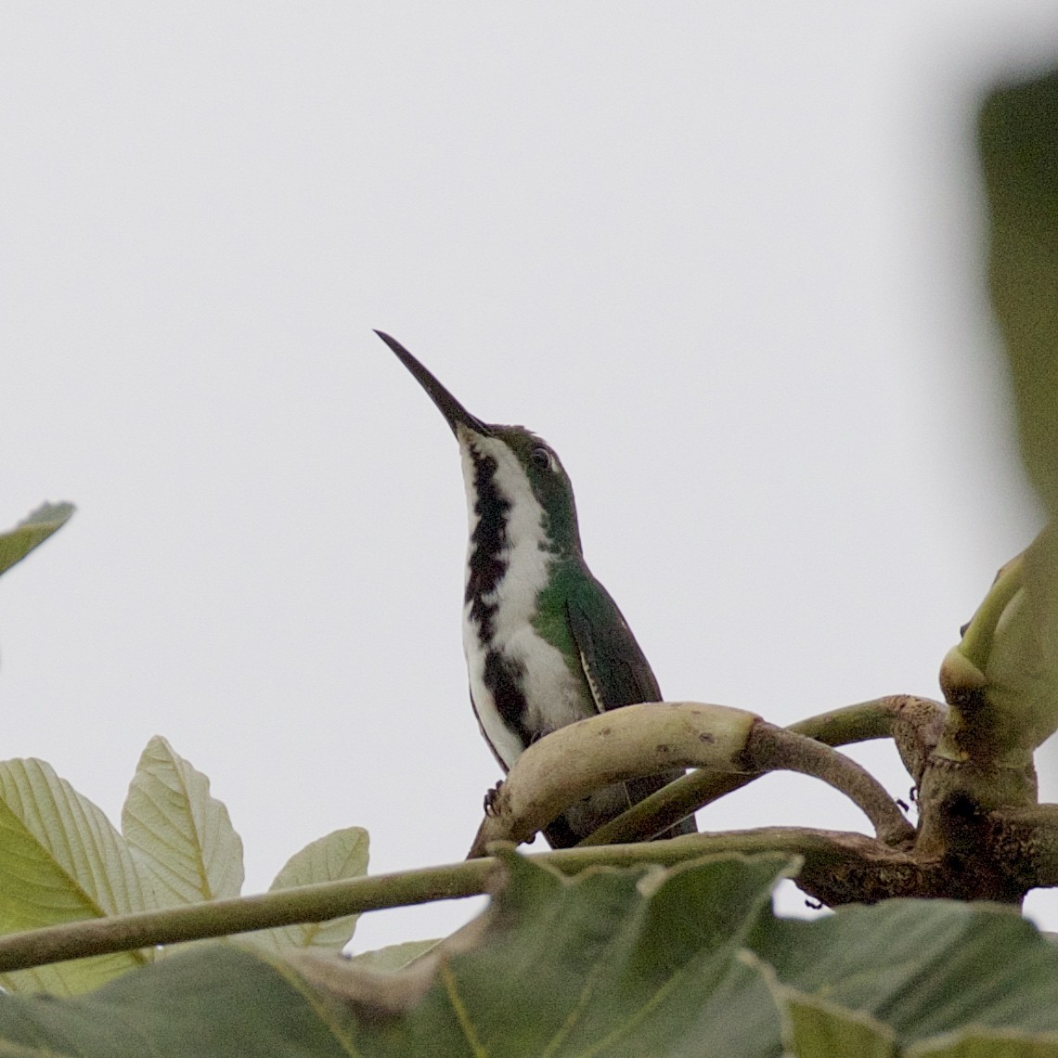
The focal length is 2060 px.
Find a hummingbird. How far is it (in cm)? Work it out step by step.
Location: (535, 606)
Edge pixels: (395, 340), (603, 822)
Apparent size = √((603 - 395)² + (822 - 340)²) = 525 px
Real size ≈ 8.7 cm
Distance from the camera = focal length × real size / apparent size = 2060 × 8.7 / 525 = 34.1 cm
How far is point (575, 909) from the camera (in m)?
0.171
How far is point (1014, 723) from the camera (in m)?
0.188
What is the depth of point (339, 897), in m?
0.182
